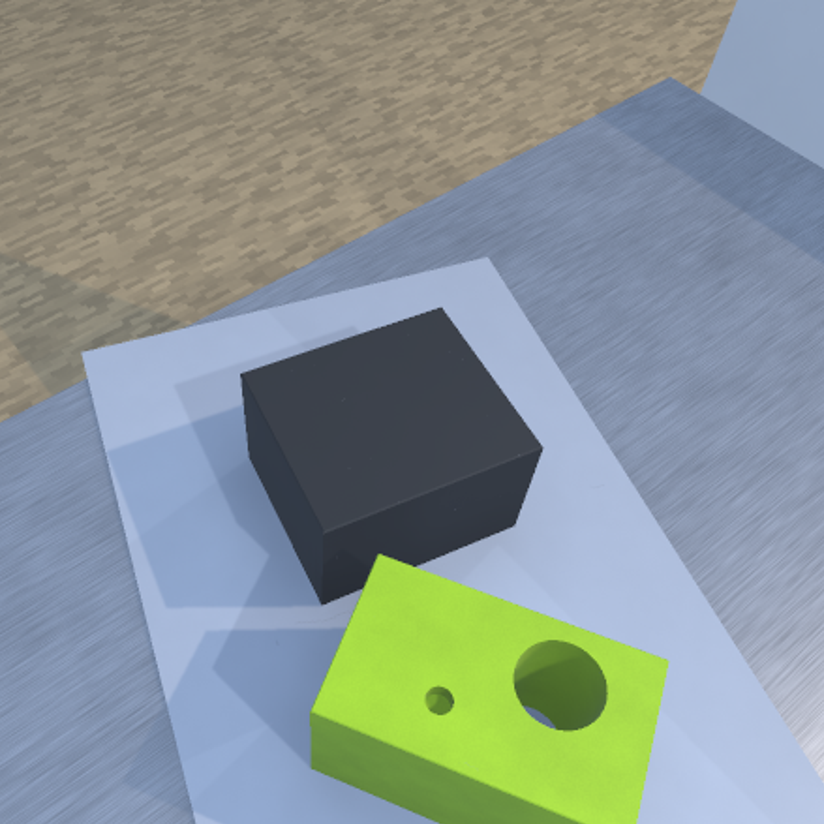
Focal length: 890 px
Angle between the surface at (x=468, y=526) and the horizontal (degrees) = 90°
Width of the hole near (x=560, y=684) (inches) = 1.4 inches
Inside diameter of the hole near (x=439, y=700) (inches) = 0.4 inches
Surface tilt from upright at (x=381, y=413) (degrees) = 90°
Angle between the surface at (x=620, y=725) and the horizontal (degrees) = 0°
